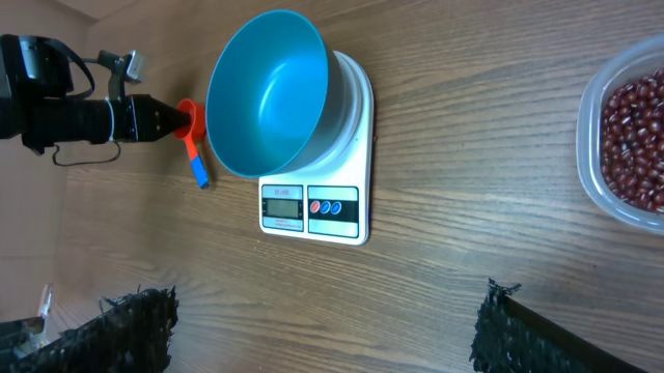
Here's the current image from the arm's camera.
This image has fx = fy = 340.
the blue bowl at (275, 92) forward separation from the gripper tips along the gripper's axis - 341mm
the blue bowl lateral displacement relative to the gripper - left by 67mm
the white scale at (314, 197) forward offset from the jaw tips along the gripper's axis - 272mm
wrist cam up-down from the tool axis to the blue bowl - up by 5mm
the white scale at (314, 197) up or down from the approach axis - down
